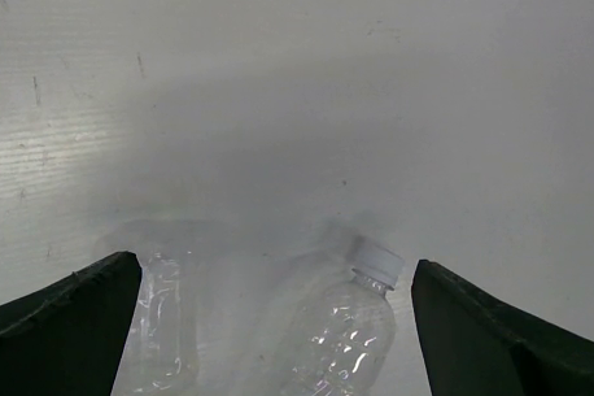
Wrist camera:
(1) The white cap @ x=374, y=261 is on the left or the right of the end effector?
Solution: The white cap @ x=374, y=261? right.
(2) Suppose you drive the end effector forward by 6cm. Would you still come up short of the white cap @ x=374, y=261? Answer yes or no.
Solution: yes
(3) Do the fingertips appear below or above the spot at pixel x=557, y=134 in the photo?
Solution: The fingertips appear below the spot at pixel x=557, y=134 in the photo.
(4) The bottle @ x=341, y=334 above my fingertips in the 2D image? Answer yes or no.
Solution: No.
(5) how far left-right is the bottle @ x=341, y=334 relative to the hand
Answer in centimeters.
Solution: Close to 4.1cm to the right.
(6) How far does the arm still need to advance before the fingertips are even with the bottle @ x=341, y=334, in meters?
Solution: About 0.090m along the axis.
